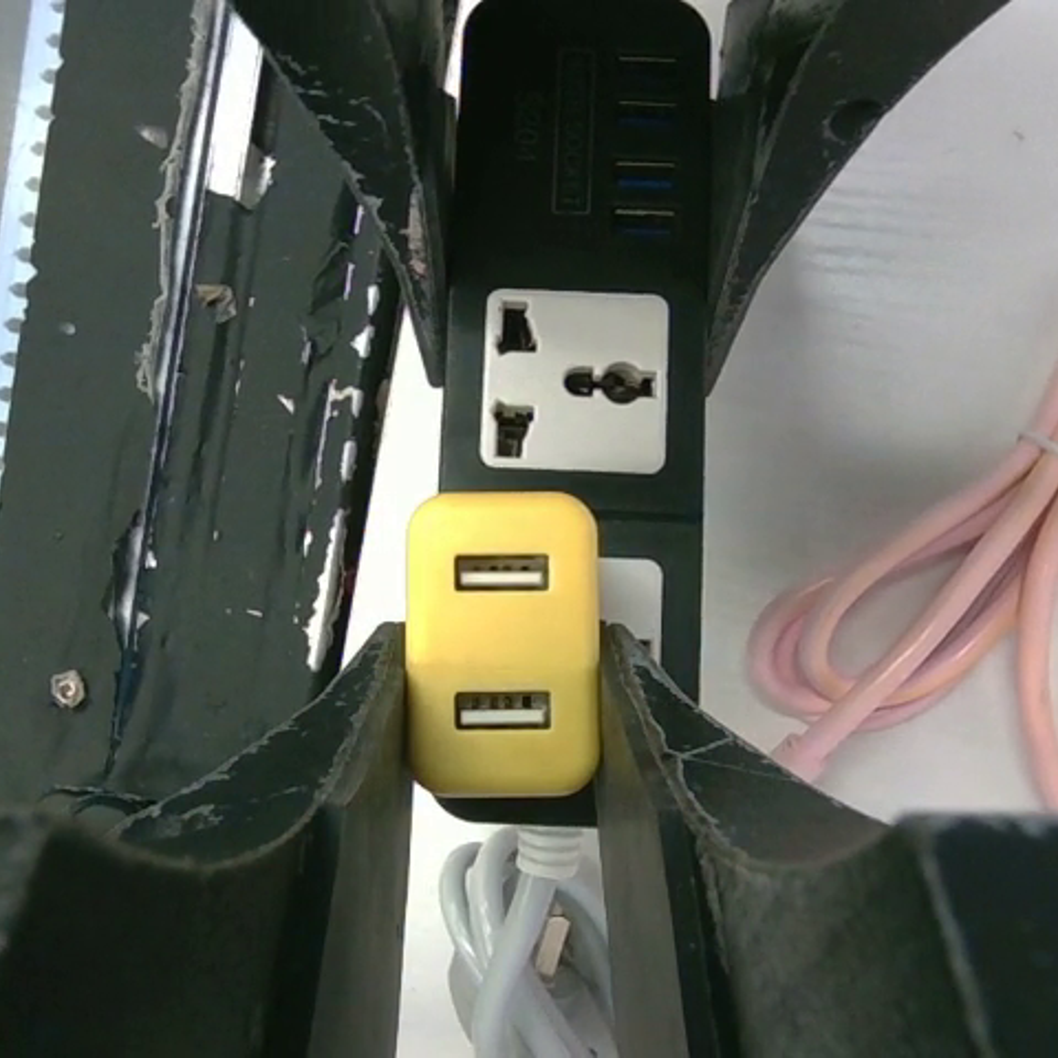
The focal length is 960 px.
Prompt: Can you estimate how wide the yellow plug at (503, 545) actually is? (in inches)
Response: 1.0 in

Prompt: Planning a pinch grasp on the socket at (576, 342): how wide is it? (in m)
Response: 0.034 m

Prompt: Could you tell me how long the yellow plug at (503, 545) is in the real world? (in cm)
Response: 4.0 cm

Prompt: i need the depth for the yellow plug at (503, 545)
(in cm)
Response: 12.7 cm

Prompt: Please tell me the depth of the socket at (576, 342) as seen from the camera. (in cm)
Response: 17.4 cm

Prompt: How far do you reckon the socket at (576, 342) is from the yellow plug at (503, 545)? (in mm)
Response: 61 mm

